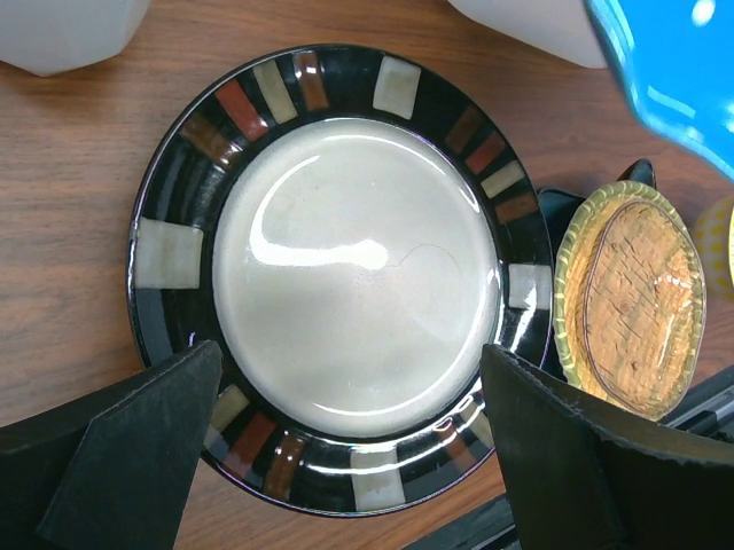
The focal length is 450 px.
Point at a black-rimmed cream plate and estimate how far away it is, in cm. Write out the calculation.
Pixel: (340, 226)
Edge pixels: (217, 81), (467, 473)
Size in pixels = √((467 − 217)² + (473 − 81)²) = 465 px
Physical size ≈ 21.8 cm
Distance from the camera = focal length × physical size / size in pixels = 450 × 21.8 / 465 = 21.1 cm
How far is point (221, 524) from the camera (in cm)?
21.8
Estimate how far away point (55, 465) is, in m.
0.07
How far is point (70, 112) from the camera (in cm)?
18.9
